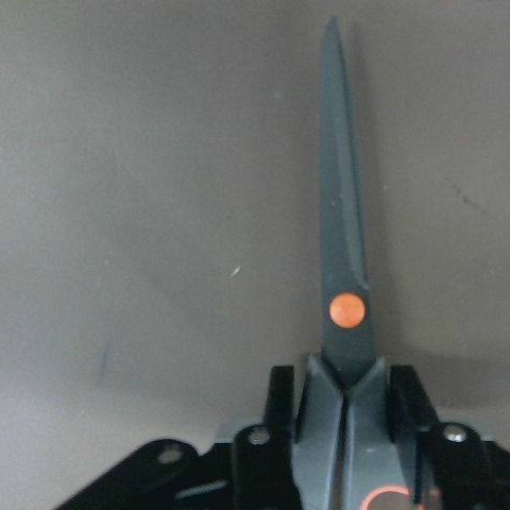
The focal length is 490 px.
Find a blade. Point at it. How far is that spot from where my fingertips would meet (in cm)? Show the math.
Where the fingertips would meet: pixel (341, 432), depth ~ 16.0 cm
Blade: pixel (349, 347), depth ~ 14.4 cm
Forward = object depth - fingertip depth = 14.4 - 16.0 = -1.6 cm
Right of the fingertips ~ 0.1 cm
Down from the fingertips ~ -3.1 cm
Total distance = sqrt(forward**2 + right**2 + down**2) = sqrt((-1.6)**2 + 0.1**2 + (-3.1)**2) = 3.5 cm
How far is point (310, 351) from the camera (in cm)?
16.2
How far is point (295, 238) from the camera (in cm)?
15.7
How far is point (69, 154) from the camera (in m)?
0.16
